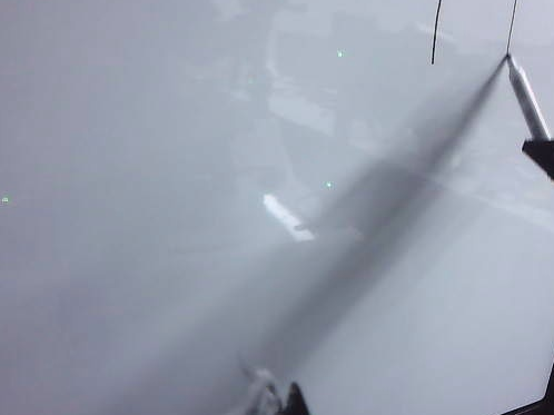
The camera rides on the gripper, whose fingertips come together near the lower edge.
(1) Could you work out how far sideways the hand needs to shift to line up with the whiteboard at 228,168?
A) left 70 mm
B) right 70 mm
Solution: A)
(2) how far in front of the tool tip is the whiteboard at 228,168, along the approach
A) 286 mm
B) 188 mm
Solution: A)
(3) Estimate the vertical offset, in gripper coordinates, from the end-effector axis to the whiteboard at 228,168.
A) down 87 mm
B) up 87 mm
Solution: A)
